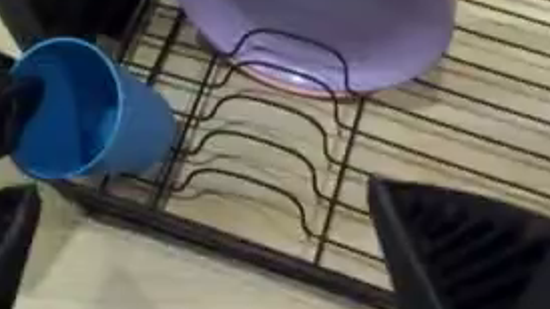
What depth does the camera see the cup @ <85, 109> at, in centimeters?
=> Its depth is about 43.2 cm.
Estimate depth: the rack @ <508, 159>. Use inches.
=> 20.9 in or so.
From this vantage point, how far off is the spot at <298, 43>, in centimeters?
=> It's 50.6 cm away.
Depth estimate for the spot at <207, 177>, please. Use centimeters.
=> The spot at <207, 177> sits about 50.3 cm away.
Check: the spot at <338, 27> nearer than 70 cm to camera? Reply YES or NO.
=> YES
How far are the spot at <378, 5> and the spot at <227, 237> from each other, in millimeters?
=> About 171 mm, straight-line.
